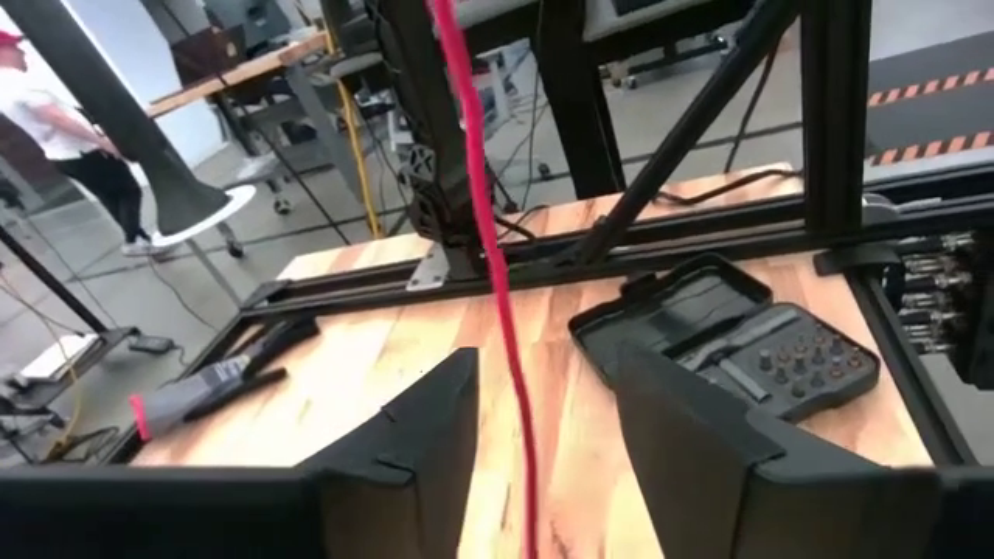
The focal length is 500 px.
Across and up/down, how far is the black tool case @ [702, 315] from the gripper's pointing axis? 164 mm to the right and 119 mm down
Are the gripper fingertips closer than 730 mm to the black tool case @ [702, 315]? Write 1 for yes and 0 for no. 1
